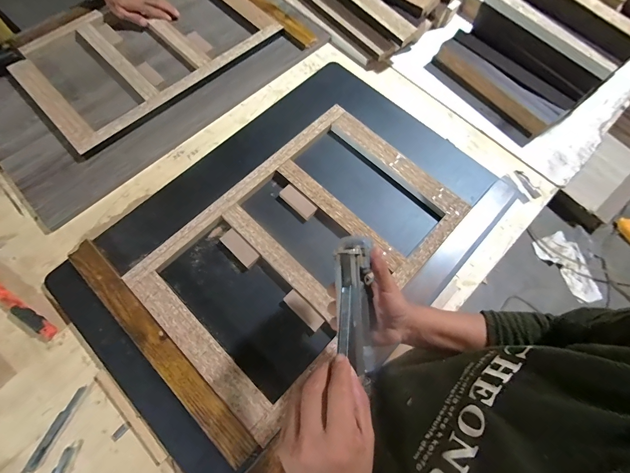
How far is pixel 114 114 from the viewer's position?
67.8 centimetres

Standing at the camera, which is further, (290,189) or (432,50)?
(432,50)

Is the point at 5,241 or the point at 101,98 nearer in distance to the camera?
the point at 5,241

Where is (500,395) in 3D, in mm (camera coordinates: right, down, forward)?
(145, 124, 234)

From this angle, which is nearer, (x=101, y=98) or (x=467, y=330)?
(x=467, y=330)

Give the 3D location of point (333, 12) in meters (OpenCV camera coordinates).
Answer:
(0.048, -0.592, 0.789)

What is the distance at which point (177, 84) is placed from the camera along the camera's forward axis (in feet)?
2.27

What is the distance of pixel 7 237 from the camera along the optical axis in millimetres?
595

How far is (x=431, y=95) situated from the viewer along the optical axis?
29.63 inches

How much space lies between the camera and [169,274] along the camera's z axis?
550 mm

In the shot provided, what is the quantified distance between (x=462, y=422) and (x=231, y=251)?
0.45 m

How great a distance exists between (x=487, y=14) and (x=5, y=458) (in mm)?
1270

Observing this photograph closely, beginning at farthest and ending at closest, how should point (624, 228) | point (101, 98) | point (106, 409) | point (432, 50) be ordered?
point (624, 228), point (432, 50), point (101, 98), point (106, 409)

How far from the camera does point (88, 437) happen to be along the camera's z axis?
1.592 ft

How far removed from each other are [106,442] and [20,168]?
1.919 ft

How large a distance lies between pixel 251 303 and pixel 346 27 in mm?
734

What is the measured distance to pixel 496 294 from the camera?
1415 mm

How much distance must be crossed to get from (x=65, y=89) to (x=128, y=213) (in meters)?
0.37

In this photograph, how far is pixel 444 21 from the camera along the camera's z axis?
2.713 feet

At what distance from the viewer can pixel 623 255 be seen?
5.209ft

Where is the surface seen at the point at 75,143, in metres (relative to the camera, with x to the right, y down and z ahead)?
(-0.511, -0.199, 0.637)

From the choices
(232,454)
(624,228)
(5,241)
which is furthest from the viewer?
(624,228)

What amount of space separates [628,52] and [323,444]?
36.01 inches
